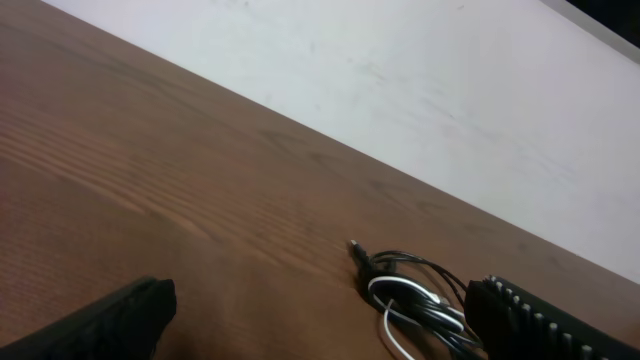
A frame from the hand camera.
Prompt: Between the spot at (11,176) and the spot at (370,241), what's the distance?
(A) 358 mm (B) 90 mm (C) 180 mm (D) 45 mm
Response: (A)

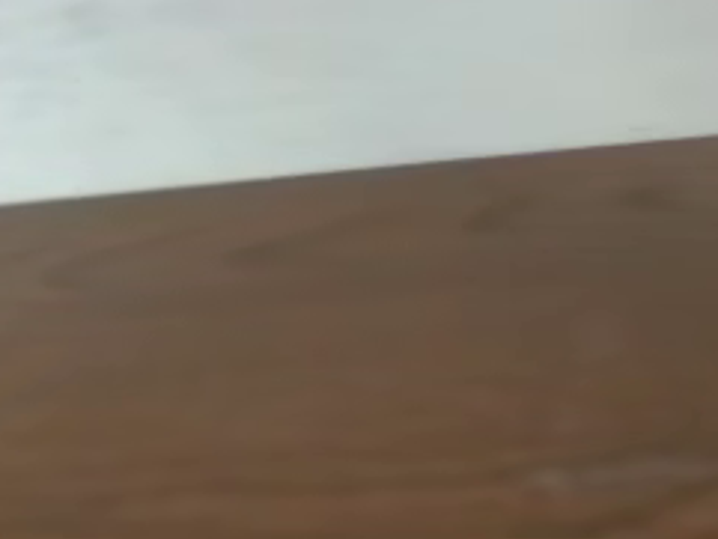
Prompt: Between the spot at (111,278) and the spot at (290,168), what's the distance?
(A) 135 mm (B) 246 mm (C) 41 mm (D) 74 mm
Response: (A)

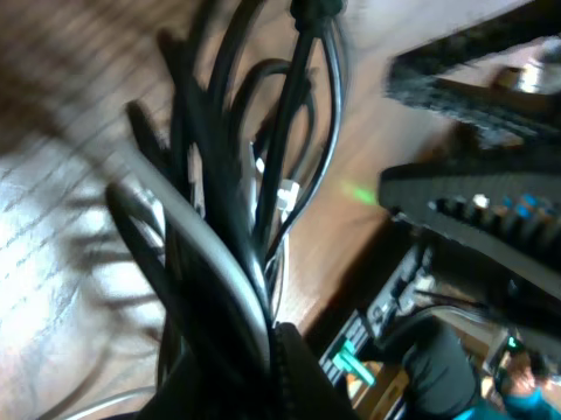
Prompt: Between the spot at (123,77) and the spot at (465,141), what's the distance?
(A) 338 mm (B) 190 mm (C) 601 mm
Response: (A)

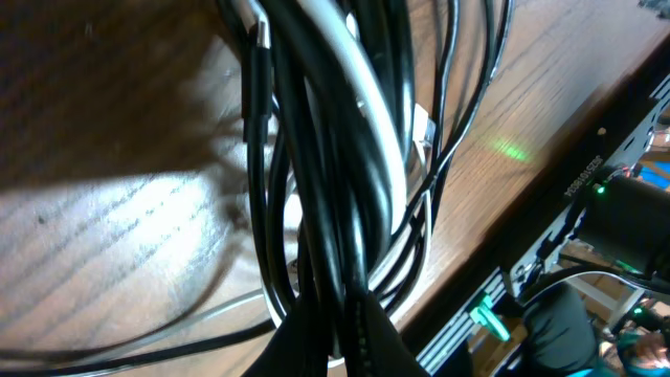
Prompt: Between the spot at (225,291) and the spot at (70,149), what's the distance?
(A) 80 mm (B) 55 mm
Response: (A)

